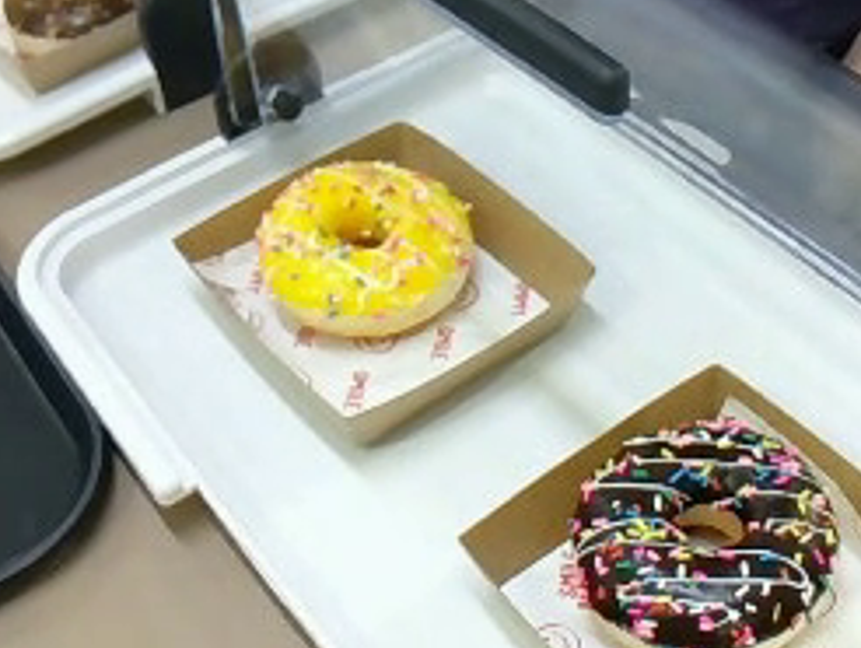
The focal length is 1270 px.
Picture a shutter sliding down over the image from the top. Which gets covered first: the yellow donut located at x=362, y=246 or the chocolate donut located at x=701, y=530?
The yellow donut.

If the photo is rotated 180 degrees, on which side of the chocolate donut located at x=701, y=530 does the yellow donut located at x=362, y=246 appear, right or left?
Right.

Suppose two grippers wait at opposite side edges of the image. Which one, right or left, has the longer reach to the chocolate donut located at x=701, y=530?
Left.

